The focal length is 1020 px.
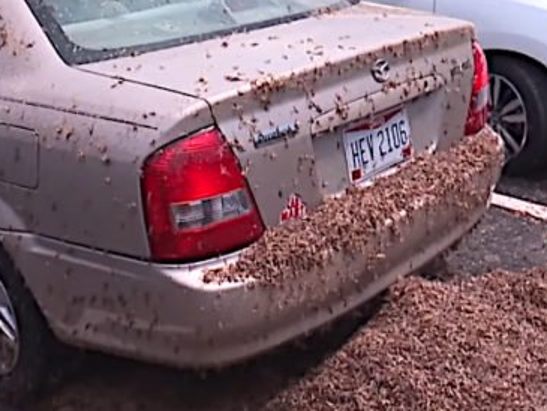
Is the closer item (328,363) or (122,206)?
(122,206)

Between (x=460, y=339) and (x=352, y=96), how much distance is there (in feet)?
2.97

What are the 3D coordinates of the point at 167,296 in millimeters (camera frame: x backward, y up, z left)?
(-2778, -245, 287)

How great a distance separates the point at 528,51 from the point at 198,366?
297 cm

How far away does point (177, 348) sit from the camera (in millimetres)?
2874

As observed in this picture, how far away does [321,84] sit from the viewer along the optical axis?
3.04m

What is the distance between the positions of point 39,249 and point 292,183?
30.3 inches

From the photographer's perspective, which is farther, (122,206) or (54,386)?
(54,386)

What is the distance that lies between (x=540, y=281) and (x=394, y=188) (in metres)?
1.04

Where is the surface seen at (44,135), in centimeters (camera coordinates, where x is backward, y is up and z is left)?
(-293, 20, 65)

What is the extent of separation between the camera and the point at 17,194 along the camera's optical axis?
3.03 meters

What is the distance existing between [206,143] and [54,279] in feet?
2.17

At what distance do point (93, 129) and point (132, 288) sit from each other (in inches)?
17.8

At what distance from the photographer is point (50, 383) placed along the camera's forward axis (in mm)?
3367

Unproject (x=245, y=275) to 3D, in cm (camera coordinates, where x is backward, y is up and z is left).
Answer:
(-282, -19, 8)

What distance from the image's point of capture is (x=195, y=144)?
273cm

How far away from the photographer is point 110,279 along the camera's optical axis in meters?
2.87

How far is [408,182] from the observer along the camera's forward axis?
3.31m

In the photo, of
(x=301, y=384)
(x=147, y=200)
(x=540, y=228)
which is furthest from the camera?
(x=540, y=228)

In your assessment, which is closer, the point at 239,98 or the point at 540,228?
the point at 239,98

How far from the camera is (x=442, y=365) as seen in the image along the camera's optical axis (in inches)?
128

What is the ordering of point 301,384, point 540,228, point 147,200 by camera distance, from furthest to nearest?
point 540,228
point 301,384
point 147,200

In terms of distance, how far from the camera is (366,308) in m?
3.47
